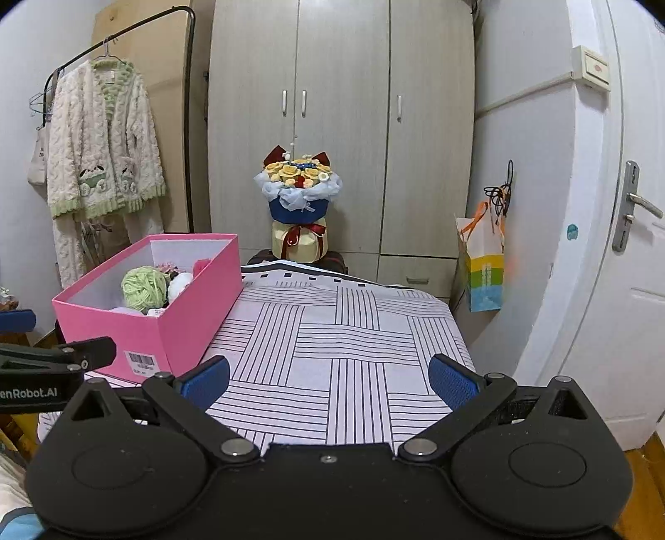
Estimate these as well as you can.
The distance between the lens and the point at (378, 129) is 1.035 m.
In camera coordinates, the point at (181, 327) has a depth of 0.339 m.
The point at (544, 231) appears at a camera distance of 0.599 m.
Looking through the camera, the point at (562, 410) is about 0.068 m away.
The estimated depth of the point at (186, 83) from the camera is 0.773 m.
Seen from the camera, the point at (291, 254) lies at a depth of 1.030 m.
From the viewpoint of this photo, the point at (507, 214) is 0.809 m away.
A straight line from the point at (544, 231) to the point at (181, 327) would be 0.759 m long.
